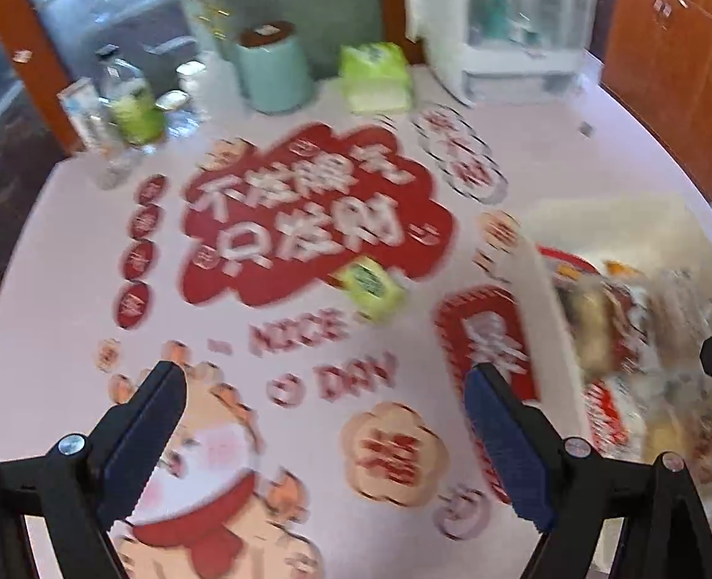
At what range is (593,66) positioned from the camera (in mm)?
1964

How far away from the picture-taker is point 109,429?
71mm

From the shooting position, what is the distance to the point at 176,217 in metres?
0.464

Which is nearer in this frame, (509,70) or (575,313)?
(575,313)

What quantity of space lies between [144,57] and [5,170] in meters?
1.243

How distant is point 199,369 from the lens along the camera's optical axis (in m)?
0.352

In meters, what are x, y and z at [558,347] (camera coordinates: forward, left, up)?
(0.264, -0.157, -0.046)

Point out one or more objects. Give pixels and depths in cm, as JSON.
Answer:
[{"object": "small green packet", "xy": [373, 287], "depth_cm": 36.9}, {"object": "printed tablecloth", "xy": [260, 215], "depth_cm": 45.2}]

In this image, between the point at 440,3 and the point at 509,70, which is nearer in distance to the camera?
the point at 440,3

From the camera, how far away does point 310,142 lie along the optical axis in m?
0.519

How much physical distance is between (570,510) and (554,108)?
661 millimetres

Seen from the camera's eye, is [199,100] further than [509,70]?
Yes

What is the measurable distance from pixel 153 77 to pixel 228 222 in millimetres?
347

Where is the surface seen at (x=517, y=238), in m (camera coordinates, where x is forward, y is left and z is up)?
(0.326, -0.149, 0.045)

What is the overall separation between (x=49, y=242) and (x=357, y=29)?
66.2cm

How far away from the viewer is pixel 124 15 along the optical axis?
426 mm

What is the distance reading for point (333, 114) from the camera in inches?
21.76

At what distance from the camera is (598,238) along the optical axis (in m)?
0.360
